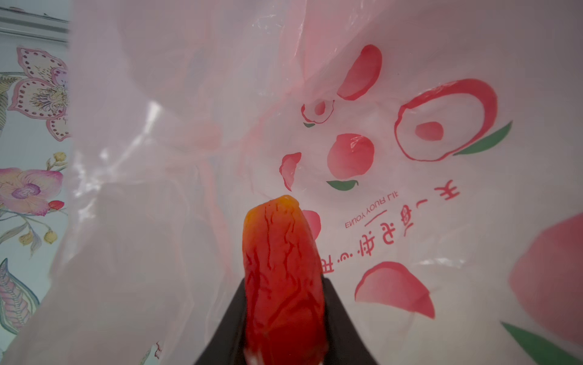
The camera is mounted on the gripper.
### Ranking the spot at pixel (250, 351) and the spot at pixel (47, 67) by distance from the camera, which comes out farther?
The spot at pixel (47, 67)

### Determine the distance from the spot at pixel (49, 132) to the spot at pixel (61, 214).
16.1 centimeters

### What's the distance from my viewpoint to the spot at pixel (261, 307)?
6.3 centimeters

